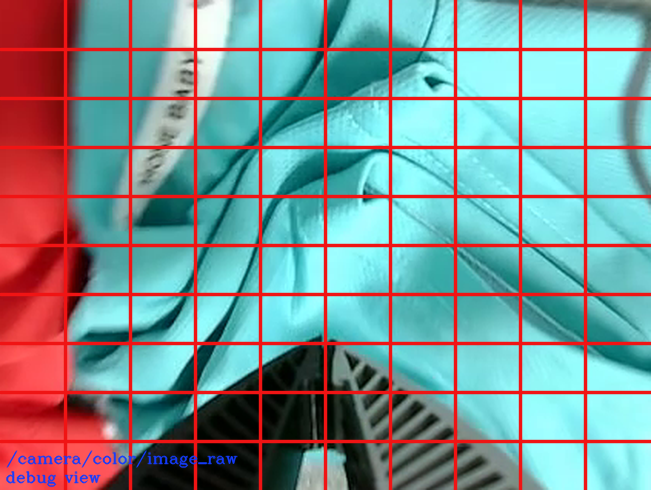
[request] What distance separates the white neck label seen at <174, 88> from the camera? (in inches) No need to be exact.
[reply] 6 inches
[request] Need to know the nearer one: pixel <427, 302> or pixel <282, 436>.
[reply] pixel <282, 436>
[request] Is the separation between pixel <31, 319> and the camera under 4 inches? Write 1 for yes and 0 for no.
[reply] 0
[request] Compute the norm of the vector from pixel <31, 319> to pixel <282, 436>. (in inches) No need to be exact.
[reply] 3 inches
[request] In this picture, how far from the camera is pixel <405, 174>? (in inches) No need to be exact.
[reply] 6 inches
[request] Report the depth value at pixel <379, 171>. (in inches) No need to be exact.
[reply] 6 inches
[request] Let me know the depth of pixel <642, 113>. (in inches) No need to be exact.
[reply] 7 inches
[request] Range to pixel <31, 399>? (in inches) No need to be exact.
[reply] 7 inches
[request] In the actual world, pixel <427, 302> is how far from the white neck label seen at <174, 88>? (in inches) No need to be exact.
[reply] 3 inches
